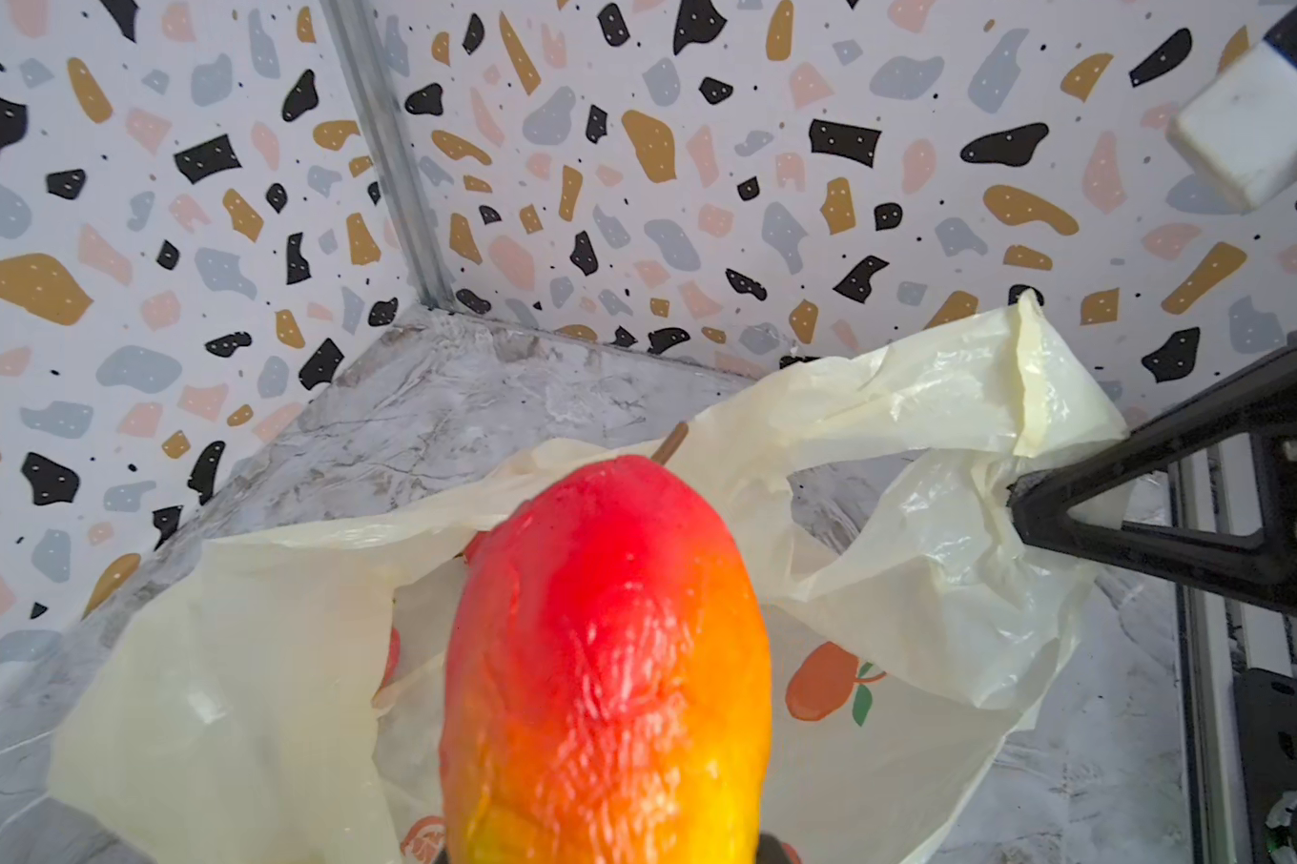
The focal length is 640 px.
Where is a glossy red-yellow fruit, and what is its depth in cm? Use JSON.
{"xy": [605, 704], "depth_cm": 7.5}
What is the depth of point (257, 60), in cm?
52.6
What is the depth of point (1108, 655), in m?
0.40
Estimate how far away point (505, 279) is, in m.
0.72
